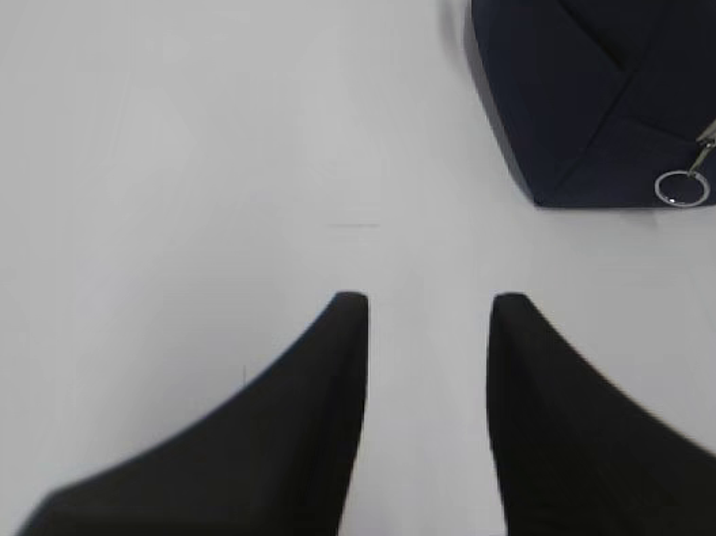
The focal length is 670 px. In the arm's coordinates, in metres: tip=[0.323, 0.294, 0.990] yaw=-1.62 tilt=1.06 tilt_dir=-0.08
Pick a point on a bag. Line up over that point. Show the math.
Bag: pixel (629, 49)
Where the gripper would land: below the image
Offset right in the image ≈ 0.105 m
Offset up in the image ≈ 0.226 m
Image right, in the arm's axes = (cos(yaw), sin(yaw)) = (cos(-1.62), sin(-1.62)) = (-0.049, -0.999)
Image up, in the arm's axes = (-sin(yaw), cos(yaw)) = (0.999, -0.049)
Move = offset right * image right + offset up * image up = 0.105 * (-0.049, -0.999) + 0.226 * (0.999, -0.049) = (0.221, -0.116) m
Goal = tip + move = (0.323, 0.294) + (0.221, -0.116) = (0.544, 0.178) m
Distance to move = sqrt(0.221^2 + (-0.116)^2) = 0.250 m
Lined up already (within 0.02 m)? 0.250 >= 0.02, so no
